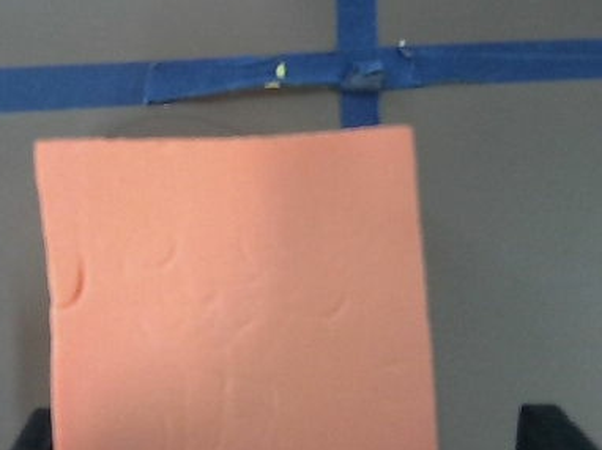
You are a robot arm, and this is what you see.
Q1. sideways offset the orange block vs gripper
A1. 0.4 inches to the left.

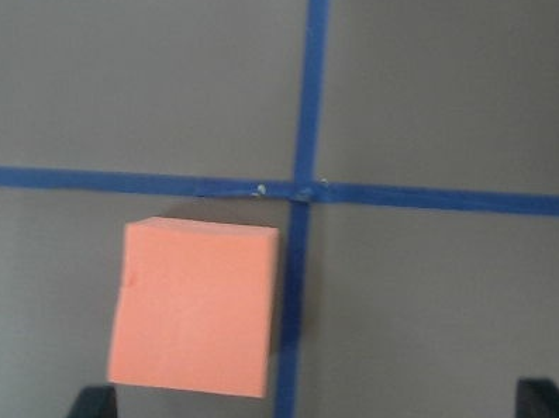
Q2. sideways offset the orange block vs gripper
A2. 1.5 inches to the left.

